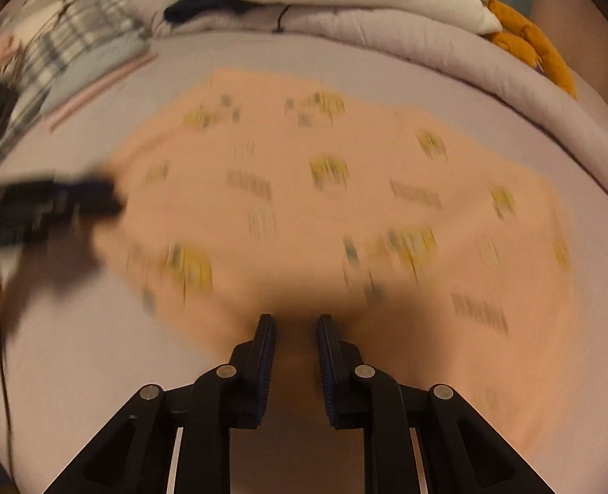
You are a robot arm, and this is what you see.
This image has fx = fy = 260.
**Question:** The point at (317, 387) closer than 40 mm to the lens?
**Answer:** no

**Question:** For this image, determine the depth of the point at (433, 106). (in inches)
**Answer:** about 7.2 in

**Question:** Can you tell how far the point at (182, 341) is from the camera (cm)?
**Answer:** about 8.8 cm

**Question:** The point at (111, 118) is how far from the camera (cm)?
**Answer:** about 18.6 cm

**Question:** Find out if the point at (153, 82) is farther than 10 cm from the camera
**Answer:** yes

